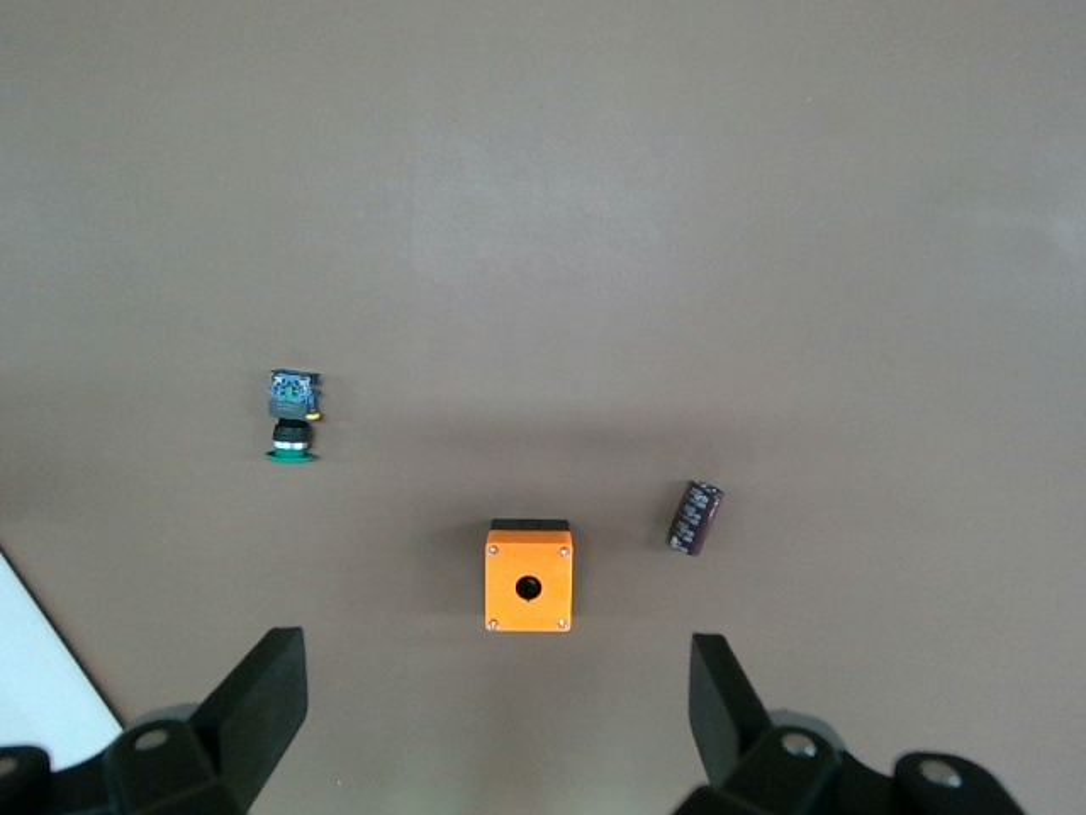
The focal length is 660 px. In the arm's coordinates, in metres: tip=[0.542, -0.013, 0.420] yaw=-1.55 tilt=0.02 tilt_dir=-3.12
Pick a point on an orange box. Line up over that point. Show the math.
Orange box: pixel (530, 552)
Going straight down, the gripper lands at: (530, 414)
Error right in the picture ≈ -0.002 m
Error up in the picture ≈ -0.108 m
Picture right, in the arm's axes = (cos(yaw), sin(yaw)) = (cos(-1.55), sin(-1.55)) = (0.021, -1.000)
Picture up, in the arm's axes = (-sin(yaw), cos(yaw)) = (1.000, 0.021)
Move = error right * picture right + error up * picture up = -0.002 * (0.021, -1.000) + (-0.108) * (1.000, 0.021) = (-0.108, 0.000) m
Target = tip + move = (0.542, -0.013) + (-0.108, 0.000) = (0.434, -0.013) m
Length of the move = sqrt((-0.108)^2 + 0.000^2) = 0.108 m
Lined up before the move (within 0.02 m)? 0.108 >= 0.02, so no
